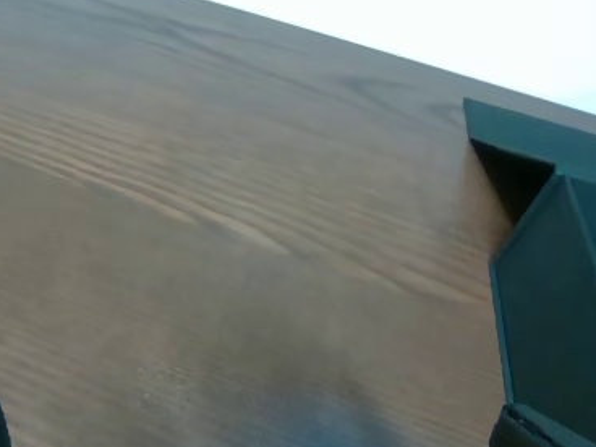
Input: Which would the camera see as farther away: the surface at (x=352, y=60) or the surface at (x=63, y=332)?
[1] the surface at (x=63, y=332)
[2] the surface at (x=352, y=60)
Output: [2]
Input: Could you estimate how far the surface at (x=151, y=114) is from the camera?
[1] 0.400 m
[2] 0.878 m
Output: [1]
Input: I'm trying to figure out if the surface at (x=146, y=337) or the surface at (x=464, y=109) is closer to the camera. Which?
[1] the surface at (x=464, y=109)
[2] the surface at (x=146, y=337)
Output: [2]
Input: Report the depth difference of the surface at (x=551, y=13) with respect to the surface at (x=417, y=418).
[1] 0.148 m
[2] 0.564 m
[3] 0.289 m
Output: [3]
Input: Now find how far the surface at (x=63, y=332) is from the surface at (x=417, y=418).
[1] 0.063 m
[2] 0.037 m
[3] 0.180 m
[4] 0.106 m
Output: [3]
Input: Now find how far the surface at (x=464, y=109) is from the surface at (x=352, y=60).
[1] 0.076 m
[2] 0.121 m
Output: [2]
